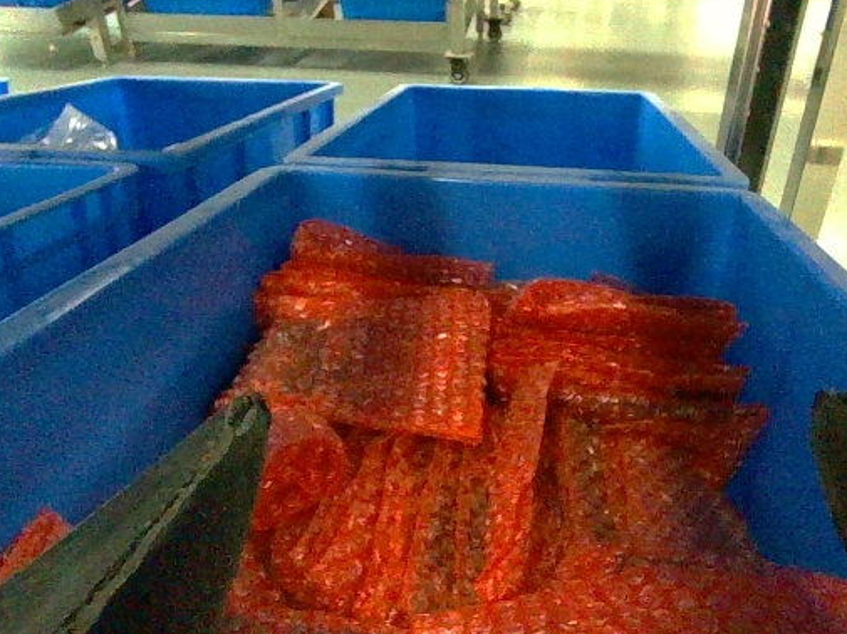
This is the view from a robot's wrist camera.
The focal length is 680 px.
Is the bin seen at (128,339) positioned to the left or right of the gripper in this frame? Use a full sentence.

Compared with the jaws, the bin seen at (128,339) is off to the left.

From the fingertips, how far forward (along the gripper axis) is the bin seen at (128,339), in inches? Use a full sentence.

Depth-wise, along the approach, the bin seen at (128,339) lies in front of the fingers by 6.5 in.

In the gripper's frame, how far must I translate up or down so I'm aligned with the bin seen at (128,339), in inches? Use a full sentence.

The gripper's vertical error to the bin seen at (128,339), expressed in its own frame, is 4.2 in down.

